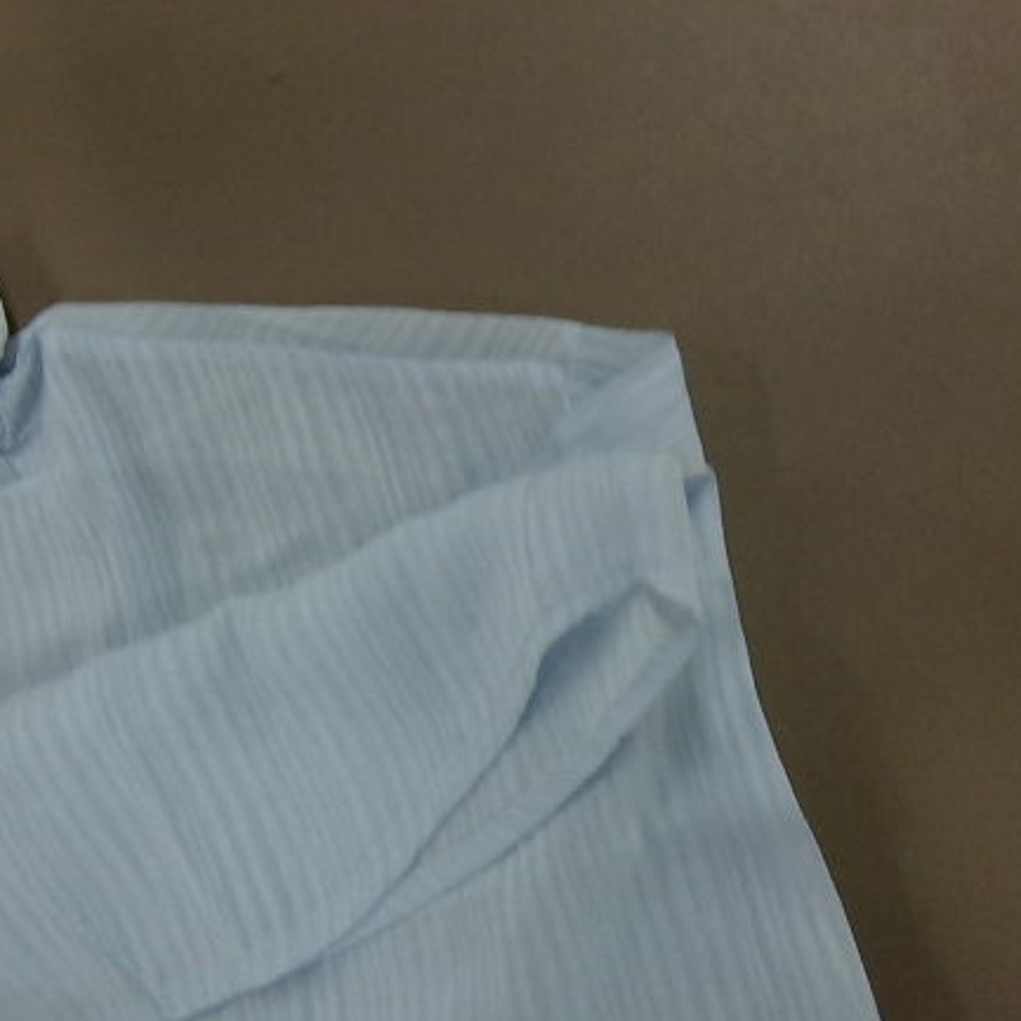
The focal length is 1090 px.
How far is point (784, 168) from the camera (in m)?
0.251
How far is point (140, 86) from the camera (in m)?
0.298
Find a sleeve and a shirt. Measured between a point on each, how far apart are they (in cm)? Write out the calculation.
Sleeve: at (97, 857), depth ~ 28.4 cm
Shirt: at (251, 732), depth ~ 27.5 cm
Offset across the image ~ 5.4 cm
Depth offset = 28.4 - 27.5 = 0.9 cm
Distance = sqrt(offset across the image**2 + depth offset**2) = sqrt(5.4**2 + 0.9**2) = 5.5 cm
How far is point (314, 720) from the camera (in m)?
0.271
